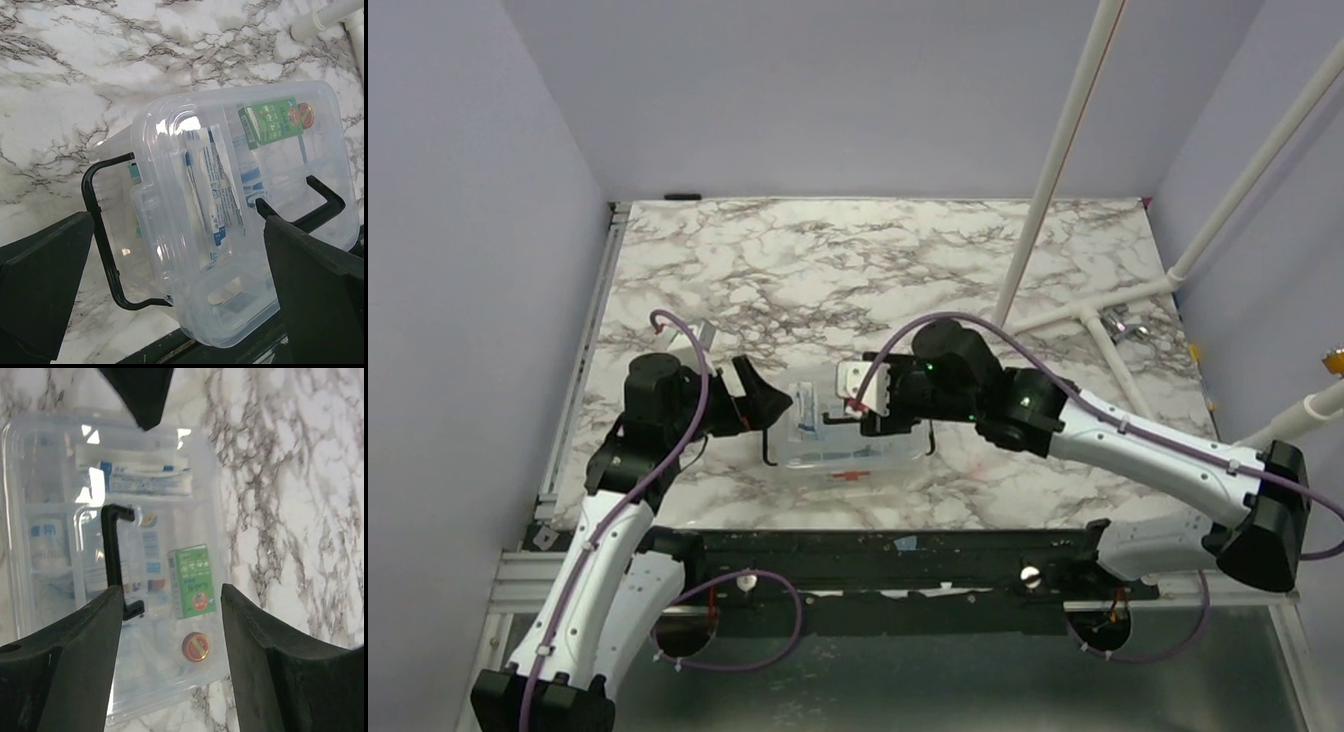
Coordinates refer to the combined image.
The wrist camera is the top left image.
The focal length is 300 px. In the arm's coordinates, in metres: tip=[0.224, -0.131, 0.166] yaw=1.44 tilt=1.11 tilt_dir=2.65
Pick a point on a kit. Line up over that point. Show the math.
Kit: at (246, 221)
Where the gripper would land: (144, 223)
Error right in the picture ≈ 0.075 m
Error up in the picture ≈ 0.001 m
Picture right, in the arm's axes = (cos(yaw), sin(yaw)) = (cos(1.44), sin(1.44)) = (0.130, 0.991)
Picture up, in the arm's axes = (-sin(yaw), cos(yaw)) = (-0.991, 0.130)
Move = error right × picture right + error up × picture up = 0.075 × (0.130, 0.991) + 0.001 × (-0.991, 0.130) = (0.009, 0.074) m
Target = tip + move = (0.224, -0.131) + (0.009, 0.074) = (0.233, -0.057) m
Length of the move = √(0.009² + 0.074²) = 0.075 m
Lined up before the move (within 0.02 m)? 0.075 ≥ 0.02, so no
